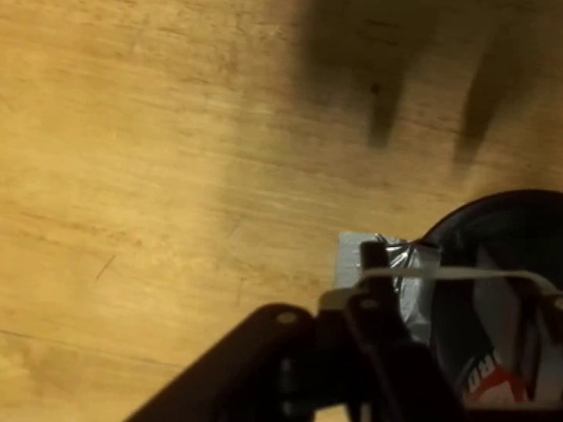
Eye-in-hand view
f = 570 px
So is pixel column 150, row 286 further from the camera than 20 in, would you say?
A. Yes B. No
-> B
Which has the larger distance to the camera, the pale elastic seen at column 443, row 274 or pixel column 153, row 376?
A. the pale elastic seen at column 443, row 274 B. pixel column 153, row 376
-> B
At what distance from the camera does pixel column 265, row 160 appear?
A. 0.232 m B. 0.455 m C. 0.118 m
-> A
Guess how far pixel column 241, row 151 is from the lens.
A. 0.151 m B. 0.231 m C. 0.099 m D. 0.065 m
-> B
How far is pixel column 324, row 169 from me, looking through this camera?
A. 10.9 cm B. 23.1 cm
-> B
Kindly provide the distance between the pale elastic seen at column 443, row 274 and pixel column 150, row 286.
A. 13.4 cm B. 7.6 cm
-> A
